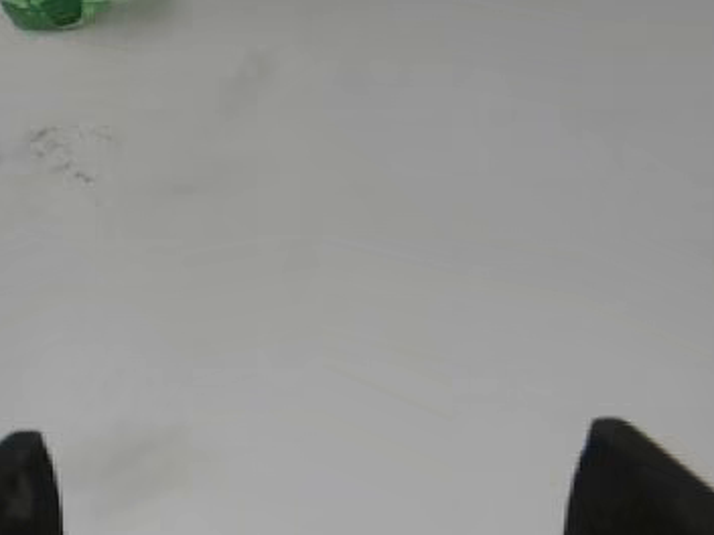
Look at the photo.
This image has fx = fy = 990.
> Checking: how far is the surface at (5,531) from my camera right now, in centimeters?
About 9.7 centimeters.
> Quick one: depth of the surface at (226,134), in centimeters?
The camera is 48.3 centimeters from the surface at (226,134).
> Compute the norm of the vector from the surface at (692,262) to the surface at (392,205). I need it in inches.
About 5.1 inches, straight-line.
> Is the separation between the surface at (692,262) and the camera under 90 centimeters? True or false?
True
